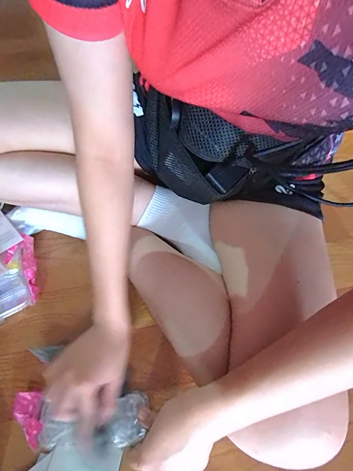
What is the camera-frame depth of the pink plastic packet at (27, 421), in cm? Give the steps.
Edges: (33, 391), (33, 451)
Actual span across the view ~ 7.4 cm
Span in the image = 451 - 391 = 60 px
Focal length ~ 290 px
Depth = focal length * actual span / span in the image = 290 * 7.4 / 60 = 35.8 cm
